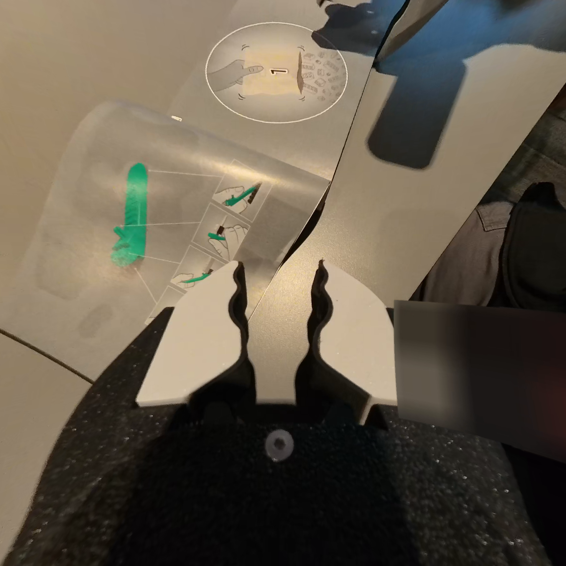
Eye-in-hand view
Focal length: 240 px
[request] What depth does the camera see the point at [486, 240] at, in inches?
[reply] I'd say 12.4 in.
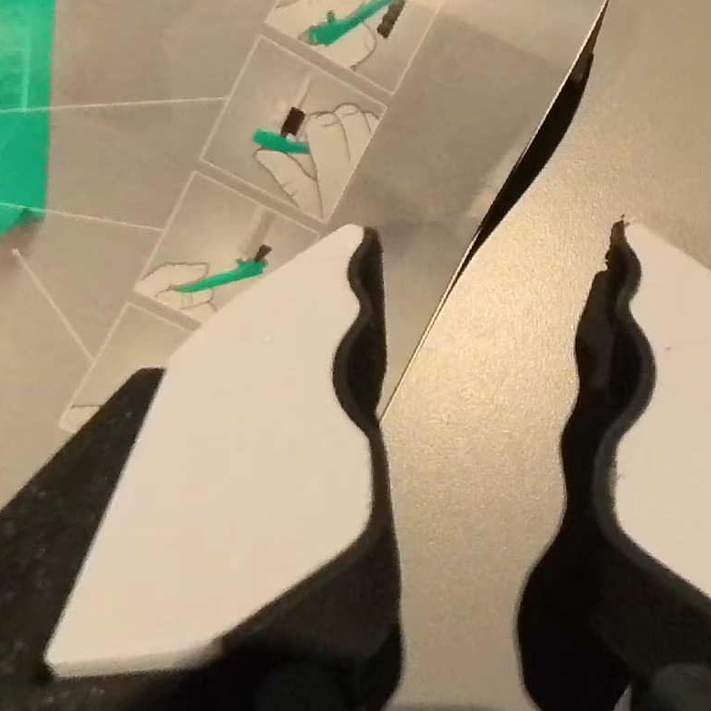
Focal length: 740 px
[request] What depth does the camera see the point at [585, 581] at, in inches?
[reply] I'd say 5.4 in.
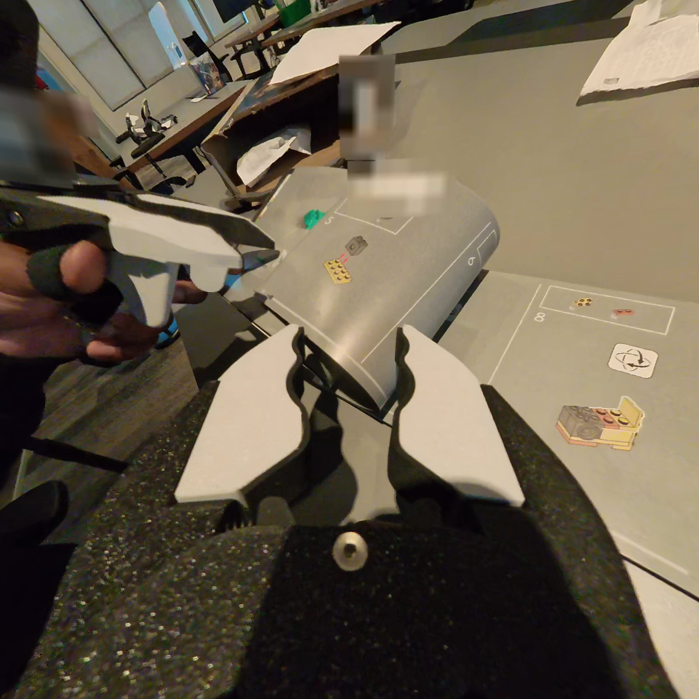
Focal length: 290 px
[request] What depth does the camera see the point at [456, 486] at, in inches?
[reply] I'd say 2.5 in.
